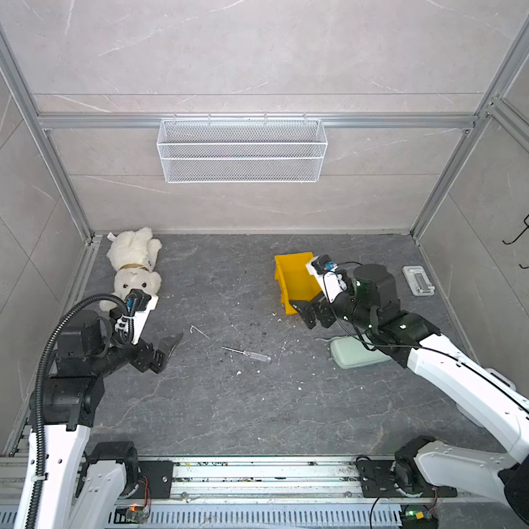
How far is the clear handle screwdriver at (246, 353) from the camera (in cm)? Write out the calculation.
Opposite edges: (223, 346), (270, 360)
True size ≈ 13.4 cm
Size in the image = √((270 − 223)² + (360 − 346)²) = 49 px
Focal length ≈ 350 px
Distance = focal length × true size ÷ size in the image = 350 × 13.4 ÷ 49 = 95.7 cm
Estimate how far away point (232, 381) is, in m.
0.894
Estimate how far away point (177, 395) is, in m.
0.876
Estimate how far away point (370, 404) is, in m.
0.860
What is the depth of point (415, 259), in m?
1.172
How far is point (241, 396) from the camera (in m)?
0.871
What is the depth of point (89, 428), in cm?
48.7
